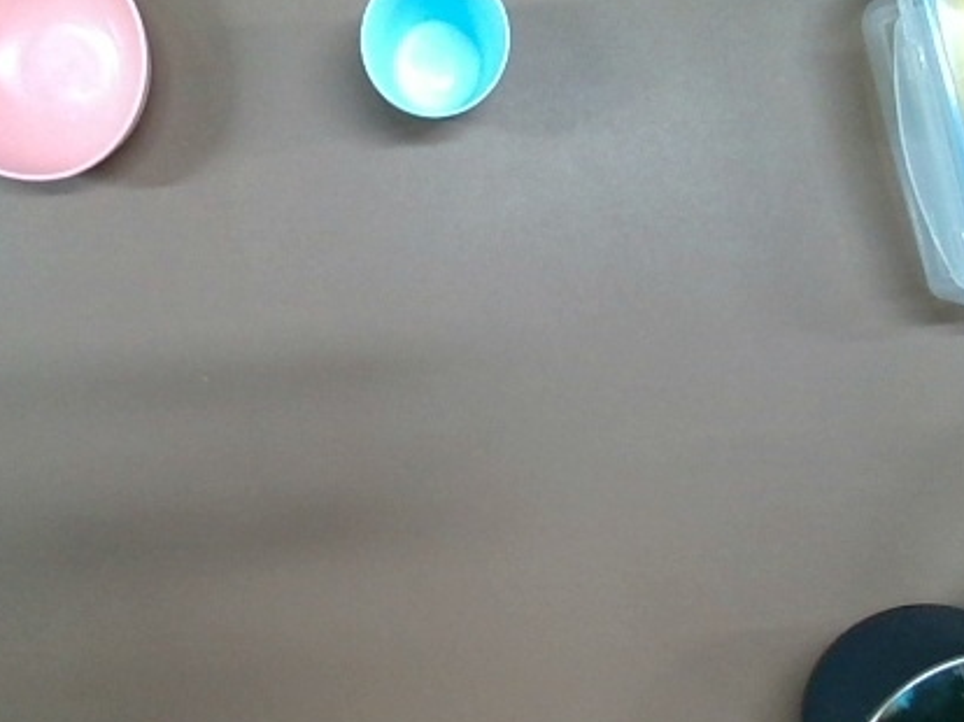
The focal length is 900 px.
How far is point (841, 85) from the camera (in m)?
0.543
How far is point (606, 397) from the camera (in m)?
0.583
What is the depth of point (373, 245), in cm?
56.6
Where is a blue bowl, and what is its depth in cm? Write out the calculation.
Location: (434, 40)
Edge pixels: (362, 39), (508, 39)
Size in the image = 508 - 362 = 146 px
Physical size ≈ 8.2 cm
Distance = focal length · physical size / size in the image = 900 · 8.2 / 146 = 50.5 cm
